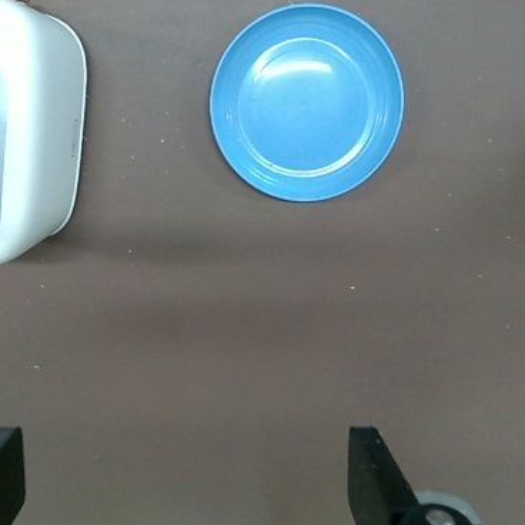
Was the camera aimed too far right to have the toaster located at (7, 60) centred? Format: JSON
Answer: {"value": "yes"}
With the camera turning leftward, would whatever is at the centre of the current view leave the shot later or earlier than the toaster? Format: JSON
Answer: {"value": "earlier"}
